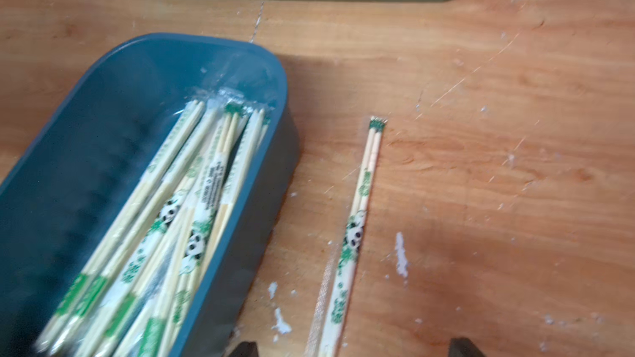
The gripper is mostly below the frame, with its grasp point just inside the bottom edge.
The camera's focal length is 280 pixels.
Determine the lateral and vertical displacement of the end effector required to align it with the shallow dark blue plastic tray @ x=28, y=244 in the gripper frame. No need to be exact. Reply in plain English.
You'd move 0.23 metres left and 0.03 metres down.

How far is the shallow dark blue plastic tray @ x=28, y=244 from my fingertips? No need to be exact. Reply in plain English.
roughly 0.25 metres

